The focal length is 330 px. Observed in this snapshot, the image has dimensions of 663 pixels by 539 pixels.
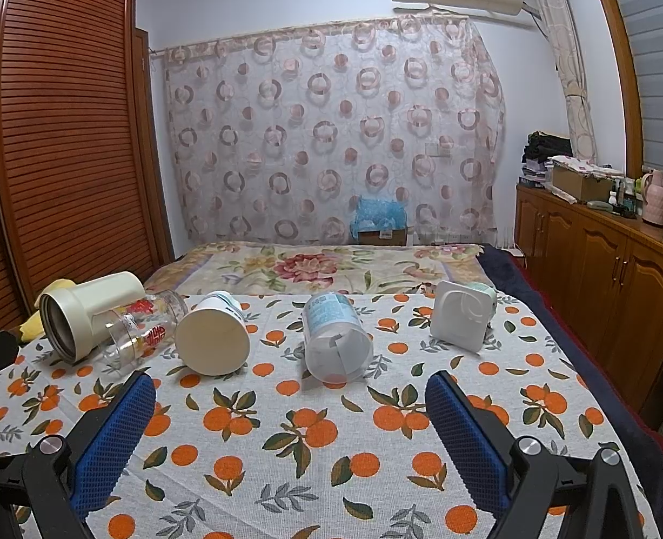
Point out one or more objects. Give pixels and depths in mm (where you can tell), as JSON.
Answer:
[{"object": "wooden cabinet", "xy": [616, 270]}, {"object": "white paper cup", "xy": [214, 332], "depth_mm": 285}, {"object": "white square cup", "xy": [460, 315], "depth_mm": 319}, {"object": "cream steel-lined tumbler", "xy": [87, 313], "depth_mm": 298}, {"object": "clear flowered glass", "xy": [141, 326]}]

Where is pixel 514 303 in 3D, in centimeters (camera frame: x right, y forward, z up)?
(24.7, 39.8, -4.3)

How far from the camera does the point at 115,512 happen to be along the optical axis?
0.14 meters

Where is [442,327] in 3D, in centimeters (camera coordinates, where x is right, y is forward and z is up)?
(11.8, 33.5, -5.9)

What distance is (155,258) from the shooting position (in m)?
1.37

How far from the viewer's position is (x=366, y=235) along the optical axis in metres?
2.04

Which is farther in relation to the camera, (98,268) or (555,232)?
(555,232)

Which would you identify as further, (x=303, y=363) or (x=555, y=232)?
(x=555, y=232)

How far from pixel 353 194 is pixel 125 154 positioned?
1.44 metres

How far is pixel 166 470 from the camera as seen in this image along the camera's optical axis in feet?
0.61

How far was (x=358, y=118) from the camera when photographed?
2.00 metres

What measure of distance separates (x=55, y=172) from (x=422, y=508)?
121.6cm

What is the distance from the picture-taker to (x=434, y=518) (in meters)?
0.15

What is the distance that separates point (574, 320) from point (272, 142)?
6.862 feet

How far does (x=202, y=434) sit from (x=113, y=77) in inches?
55.97

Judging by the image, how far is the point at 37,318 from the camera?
487mm

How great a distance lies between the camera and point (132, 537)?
127mm
